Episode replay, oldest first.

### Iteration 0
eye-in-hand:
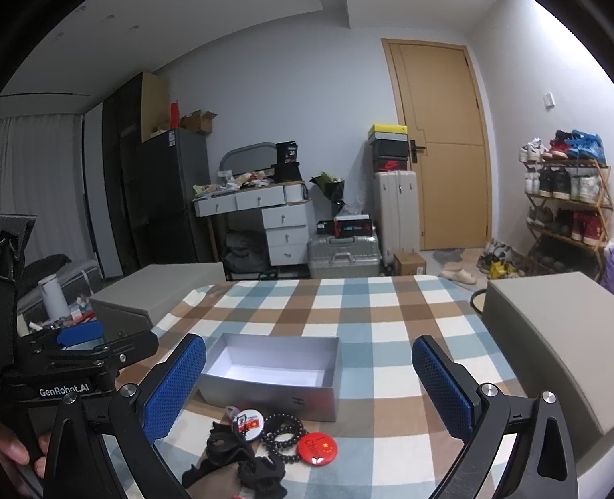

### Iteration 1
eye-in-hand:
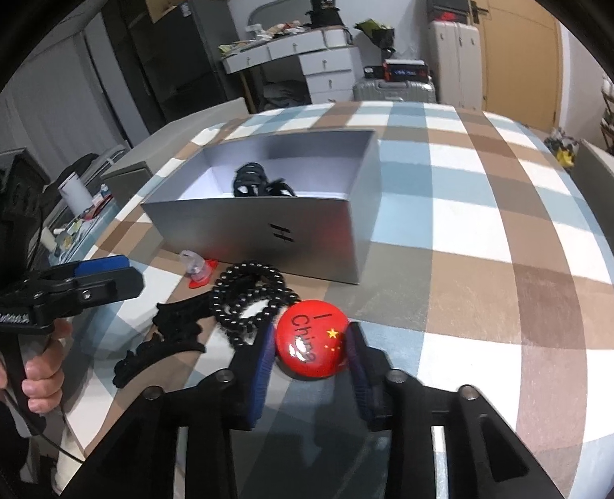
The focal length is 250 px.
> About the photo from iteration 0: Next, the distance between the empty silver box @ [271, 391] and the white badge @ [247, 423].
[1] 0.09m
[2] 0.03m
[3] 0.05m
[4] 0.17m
[3]

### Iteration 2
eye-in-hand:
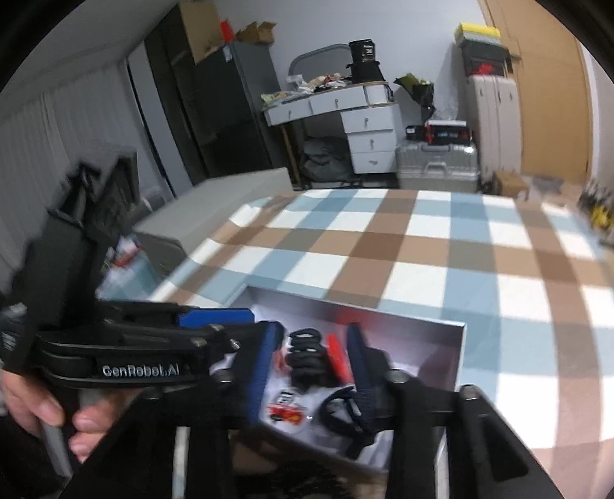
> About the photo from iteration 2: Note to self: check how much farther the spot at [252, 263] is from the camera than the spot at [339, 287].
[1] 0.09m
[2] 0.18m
[1]
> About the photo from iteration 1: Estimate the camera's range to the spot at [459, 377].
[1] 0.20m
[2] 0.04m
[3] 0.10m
[3]

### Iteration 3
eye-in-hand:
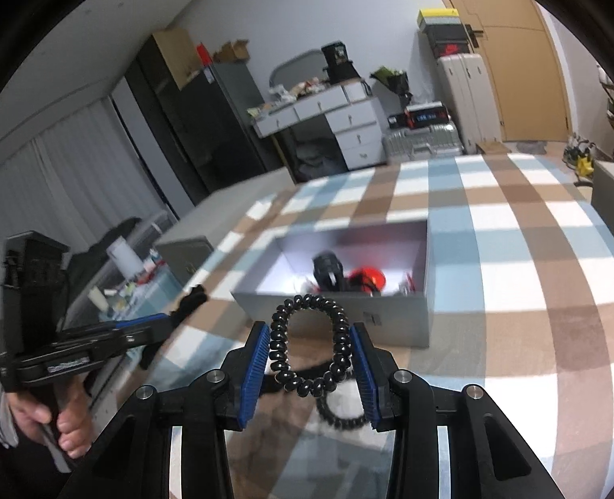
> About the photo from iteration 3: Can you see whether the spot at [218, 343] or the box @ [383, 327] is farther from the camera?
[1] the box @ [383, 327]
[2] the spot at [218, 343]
[2]

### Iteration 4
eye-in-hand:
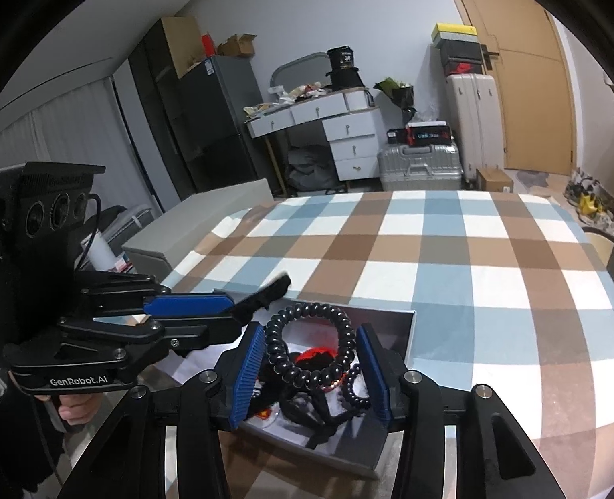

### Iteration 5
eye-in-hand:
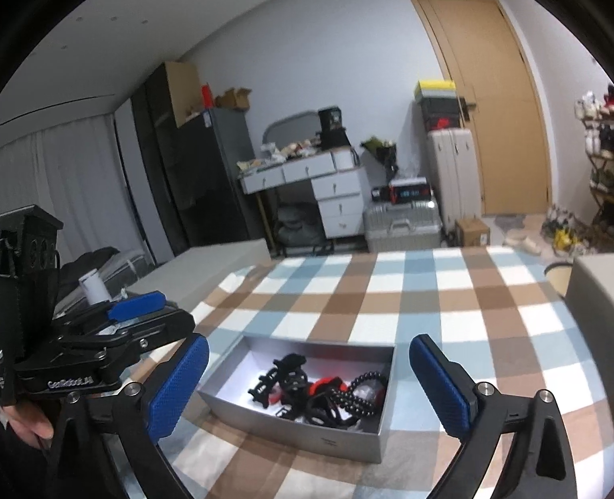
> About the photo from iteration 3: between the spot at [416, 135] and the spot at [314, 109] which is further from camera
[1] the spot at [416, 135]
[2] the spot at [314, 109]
[2]
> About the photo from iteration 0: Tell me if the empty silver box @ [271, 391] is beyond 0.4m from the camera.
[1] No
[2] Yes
[1]
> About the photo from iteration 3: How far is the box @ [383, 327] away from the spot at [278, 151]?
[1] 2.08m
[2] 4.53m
[1]
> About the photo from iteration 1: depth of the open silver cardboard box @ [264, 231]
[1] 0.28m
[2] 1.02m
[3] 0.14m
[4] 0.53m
[3]
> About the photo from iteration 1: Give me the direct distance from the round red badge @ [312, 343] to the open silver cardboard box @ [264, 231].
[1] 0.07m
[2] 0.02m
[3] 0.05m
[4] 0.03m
[1]
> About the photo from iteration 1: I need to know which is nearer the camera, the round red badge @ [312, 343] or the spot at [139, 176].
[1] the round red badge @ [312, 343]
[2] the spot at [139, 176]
[1]
